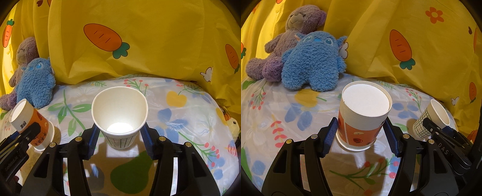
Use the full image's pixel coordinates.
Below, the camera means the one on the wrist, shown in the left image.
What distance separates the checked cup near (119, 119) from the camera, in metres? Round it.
0.14 metres

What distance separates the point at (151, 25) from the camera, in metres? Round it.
0.18 metres

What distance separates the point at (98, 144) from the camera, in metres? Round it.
0.15 metres

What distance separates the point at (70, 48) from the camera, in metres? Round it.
0.21 metres

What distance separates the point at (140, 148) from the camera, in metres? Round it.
0.14 metres

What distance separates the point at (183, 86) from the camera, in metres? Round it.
0.24 metres

